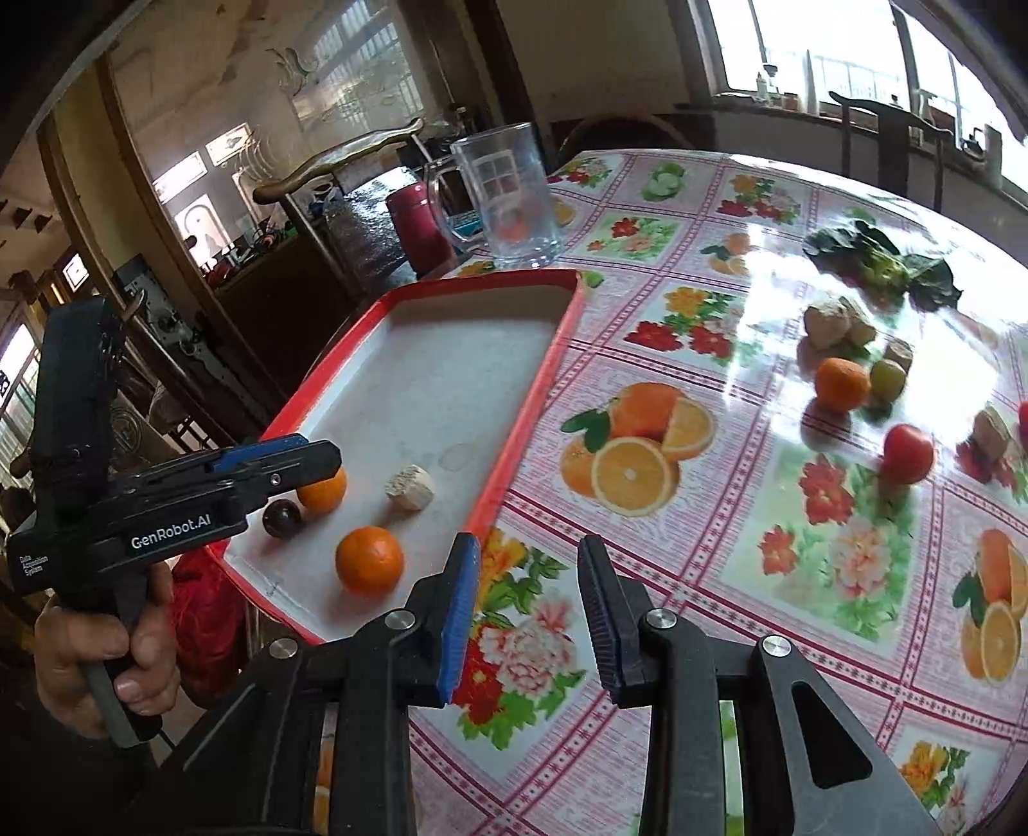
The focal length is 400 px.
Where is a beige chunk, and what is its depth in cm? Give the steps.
Position in the image: (409, 486)
Endpoints: (397, 474), (427, 505)
Size in pixels = sqrt((427 - 397)^2 + (505 - 474)^2) = 43 px
Actual size: about 2.4 cm
Distance from the camera = focal length * actual size / size in pixels = 400 * 2.4 / 43 = 22.3 cm
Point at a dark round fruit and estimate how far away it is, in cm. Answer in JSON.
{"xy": [283, 517], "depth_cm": 21.6}
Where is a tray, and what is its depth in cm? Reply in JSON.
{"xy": [546, 359], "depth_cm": 22.5}
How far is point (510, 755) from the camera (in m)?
0.123
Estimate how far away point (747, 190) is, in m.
0.338
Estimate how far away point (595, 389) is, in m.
0.242
